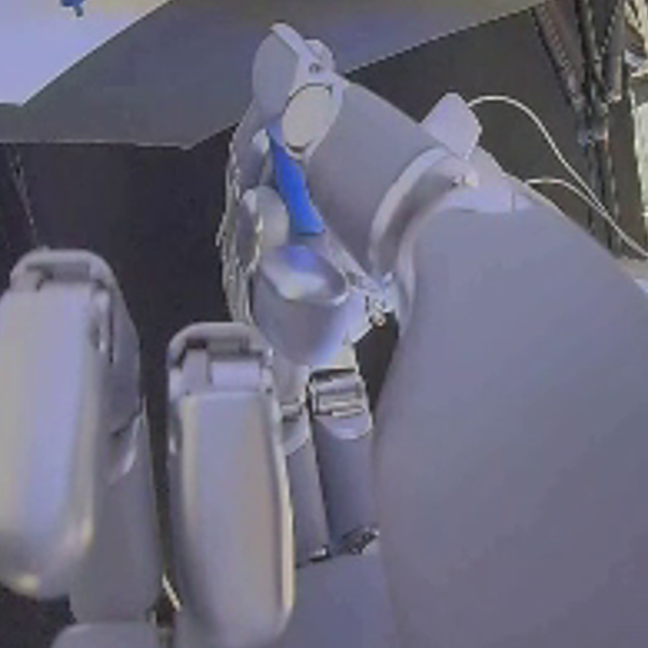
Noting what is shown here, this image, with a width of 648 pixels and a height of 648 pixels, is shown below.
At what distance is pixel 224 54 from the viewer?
0.399m

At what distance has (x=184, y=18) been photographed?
0.294m

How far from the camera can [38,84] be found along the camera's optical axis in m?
0.284

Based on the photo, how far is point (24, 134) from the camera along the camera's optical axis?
0.362 meters

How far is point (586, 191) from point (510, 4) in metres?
0.260

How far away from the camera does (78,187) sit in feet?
2.699

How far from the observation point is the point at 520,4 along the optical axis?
51.6cm

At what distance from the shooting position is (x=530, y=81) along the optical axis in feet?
1.942

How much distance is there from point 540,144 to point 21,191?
98.3 centimetres

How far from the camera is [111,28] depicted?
261 millimetres

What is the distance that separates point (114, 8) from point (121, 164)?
615 millimetres

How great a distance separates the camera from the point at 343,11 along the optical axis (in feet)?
1.279

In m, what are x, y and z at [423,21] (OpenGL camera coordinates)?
(0.115, 0.301, -0.493)

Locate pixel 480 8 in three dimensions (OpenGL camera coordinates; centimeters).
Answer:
(19.2, 32.8, -49.3)

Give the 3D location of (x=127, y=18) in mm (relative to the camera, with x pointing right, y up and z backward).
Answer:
(-136, 156, -258)

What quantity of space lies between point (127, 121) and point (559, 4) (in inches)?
25.46
